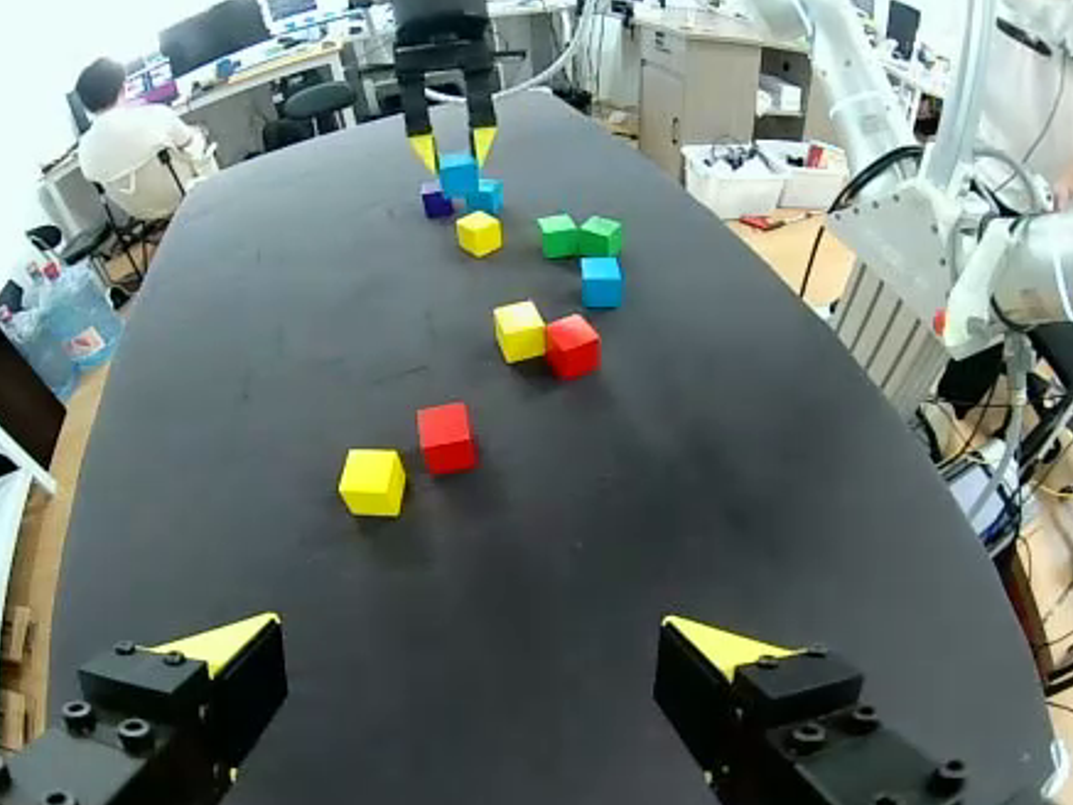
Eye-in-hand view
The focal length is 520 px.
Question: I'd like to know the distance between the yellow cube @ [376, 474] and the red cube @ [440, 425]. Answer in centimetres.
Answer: 5.0 cm

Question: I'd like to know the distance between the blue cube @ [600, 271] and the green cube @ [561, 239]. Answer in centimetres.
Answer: 7.3 cm

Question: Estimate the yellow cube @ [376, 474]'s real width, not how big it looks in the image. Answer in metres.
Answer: 0.038 m

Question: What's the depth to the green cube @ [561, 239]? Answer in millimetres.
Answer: 443 mm

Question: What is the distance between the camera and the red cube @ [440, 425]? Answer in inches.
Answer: 12.6 in

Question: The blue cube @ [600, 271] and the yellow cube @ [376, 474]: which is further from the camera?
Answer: the blue cube

